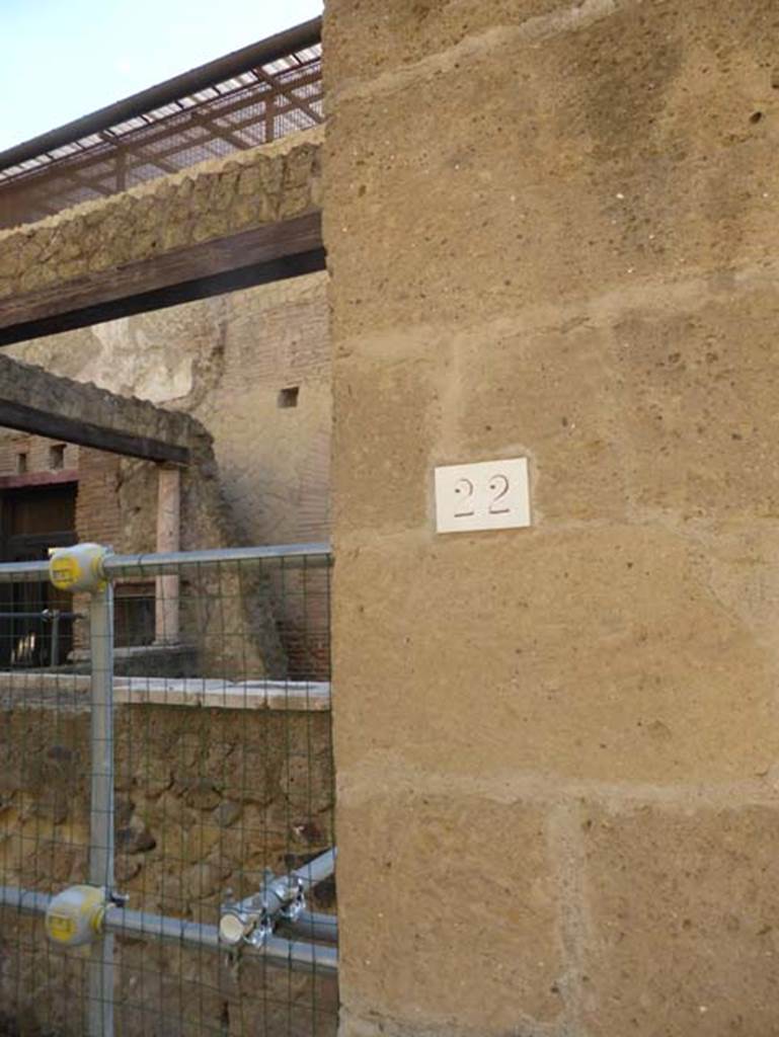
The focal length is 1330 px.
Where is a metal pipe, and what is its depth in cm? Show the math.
Position in the image: (215, 559)
Opposite edges: (0, 571), (330, 553)
Size in the image = √((330 − 0)² + (571 − 553)²) = 330 px
Physical size ≈ 65.3 cm
Depth = focal length × physical size ÷ size in the image = 1330 × 65.3 ÷ 330 = 263.2 cm
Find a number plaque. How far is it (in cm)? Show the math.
Position in the image: (482, 495)
Opposite edges: (436, 504), (529, 487)
Size in the image = √((529 − 436)² + (504 − 487)²) = 95 px
Physical size ≈ 16.1 cm
Depth = focal length × physical size ÷ size in the image = 1330 × 16.1 ÷ 95 = 225.4 cm
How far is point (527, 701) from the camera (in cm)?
220.0
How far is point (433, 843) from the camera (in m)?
2.259
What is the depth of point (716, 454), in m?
2.122
